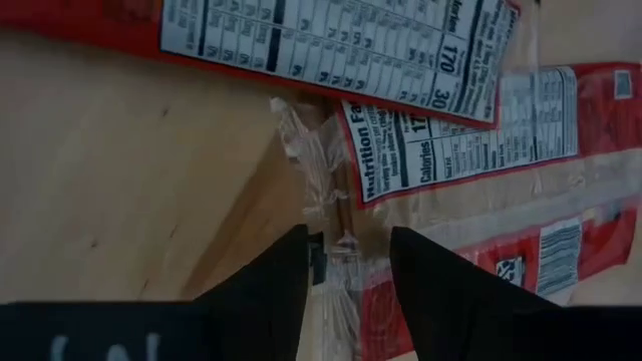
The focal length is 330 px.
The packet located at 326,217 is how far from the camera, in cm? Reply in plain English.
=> Looking through the camera, the packet located at 326,217 is about 10.5 centimetres away.
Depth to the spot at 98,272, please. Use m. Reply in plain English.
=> Relative to the camera, the spot at 98,272 sits at a depth of 0.089 metres.
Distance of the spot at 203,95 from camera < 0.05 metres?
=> nope
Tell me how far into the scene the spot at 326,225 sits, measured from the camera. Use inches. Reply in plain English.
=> Measured from the camera, the spot at 326,225 is 4.2 inches away.
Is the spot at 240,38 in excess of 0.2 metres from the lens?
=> nope
